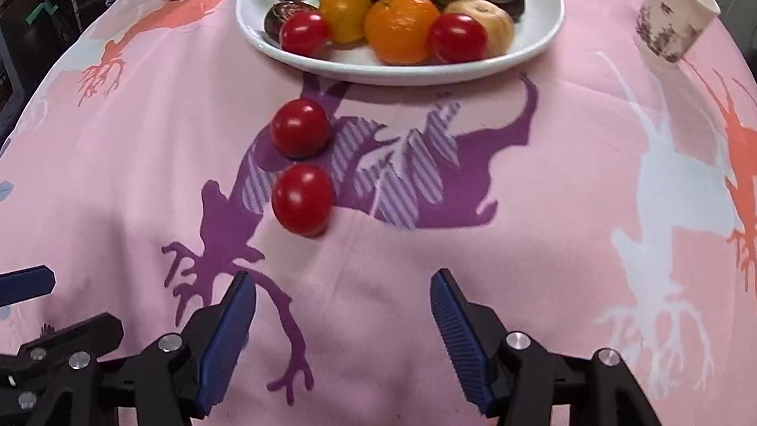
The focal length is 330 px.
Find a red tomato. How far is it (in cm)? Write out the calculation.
Position in the image: (302, 197)
Endpoints: (294, 232), (311, 164)
Size in the image = √((311 - 294)² + (232 - 164)²) = 70 px
Physical size ≈ 3.2 cm
Depth = focal length × physical size / size in the image = 330 × 3.2 / 70 = 15.1 cm
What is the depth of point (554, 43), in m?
0.198
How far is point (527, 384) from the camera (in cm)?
5.8
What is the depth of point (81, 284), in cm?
16.8
